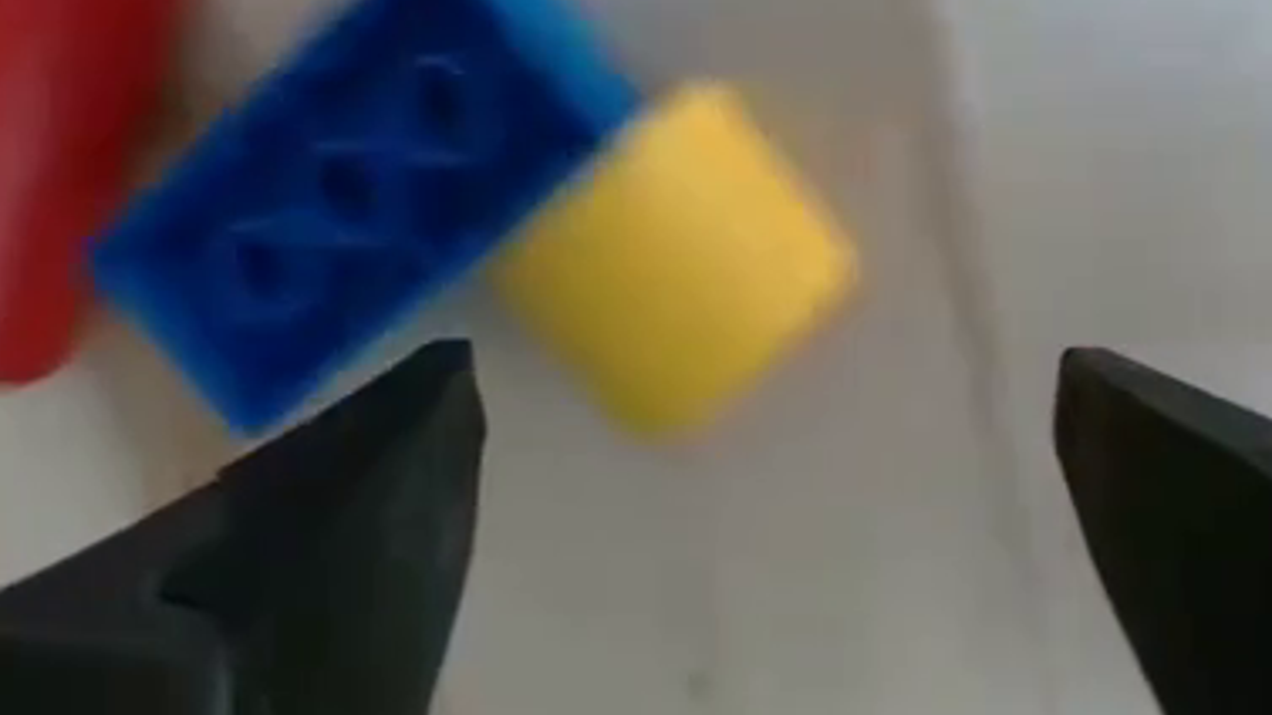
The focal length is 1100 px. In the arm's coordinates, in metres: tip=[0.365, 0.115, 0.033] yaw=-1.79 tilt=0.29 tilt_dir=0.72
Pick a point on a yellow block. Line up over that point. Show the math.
Yellow block: pixel (669, 258)
Going straight down, the gripper lands at: (798, 342)
Error right in the picture ≈ -0.015 m
Error up in the picture ≈ 0.010 m
Picture right, in the arm's axes = (cos(yaw), sin(yaw)) = (cos(-1.79), sin(-1.79)) = (-0.217, -0.976)
Picture up, in the arm's axes = (-sin(yaw), cos(yaw)) = (0.976, -0.217)
Move = error right × picture right + error up × picture up = -0.015 × (-0.217, -0.976) + 0.010 × (0.976, -0.217) = (0.013, 0.012) m
New position = tip + move = (0.365, 0.115) + (0.013, 0.012) = (0.378, 0.127) m
Length of the move = √(0.013² + 0.012²) = 0.018 m
Lined up already (within 0.02 m)? 0.018 < 0.02, so yes
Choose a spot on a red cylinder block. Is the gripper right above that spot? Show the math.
Red cylinder block: pixel (8, 126)
Going straight down, the gripper lands at: (798, 342)
Error right in the picture ≈ -0.094 m
Error up in the picture ≈ 0.023 m
Picture right, in the arm's axes = (cos(yaw), sin(yaw)) = (cos(-1.79), sin(-1.79)) = (-0.217, -0.976)
Picture up, in the arm's axes = (-sin(yaw), cos(yaw)) = (0.976, -0.217)
Move = error right × picture right + error up × picture up = -0.094 × (-0.217, -0.976) + 0.023 × (0.976, -0.217) = (0.043, 0.087) m
New position = tip + move = (0.365, 0.115) + (0.043, 0.087) = (0.408, 0.202) m
Length of the move = √(0.043² + 0.087²) = 0.097 m
Lined up (within 0.02 m)? 0.097 ≥ 0.02, so no
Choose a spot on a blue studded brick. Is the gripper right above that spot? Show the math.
Blue studded brick: pixel (366, 214)
Going straight down, the gripper lands at: (798, 342)
Error right in the picture ≈ -0.051 m
Error up in the picture ≈ 0.013 m
Picture right, in the arm's axes = (cos(yaw), sin(yaw)) = (cos(-1.79), sin(-1.79)) = (-0.217, -0.976)
Picture up, in the arm's axes = (-sin(yaw), cos(yaw)) = (0.976, -0.217)
Move = error right × picture right + error up × picture up = -0.051 × (-0.217, -0.976) + 0.013 × (0.976, -0.217) = (0.024, 0.047) m
New position = tip + move = (0.365, 0.115) + (0.024, 0.047) = (0.389, 0.162) m
Length of the move = √(0.024² + 0.047²) = 0.053 m
Lined up (within 0.02 m)? 0.053 ≥ 0.02, so no
